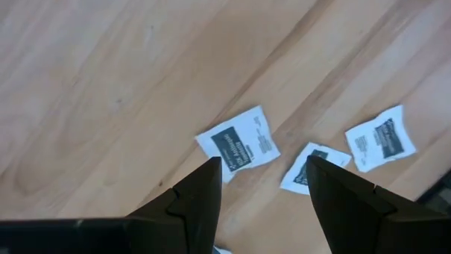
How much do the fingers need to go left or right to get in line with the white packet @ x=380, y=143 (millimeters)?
To line the gripper up with the white packet @ x=380, y=143, it needs to move 118mm right.

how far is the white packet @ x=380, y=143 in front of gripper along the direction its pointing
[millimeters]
Along the tool axis, the white packet @ x=380, y=143 sits beyond the tool tip by 104mm.

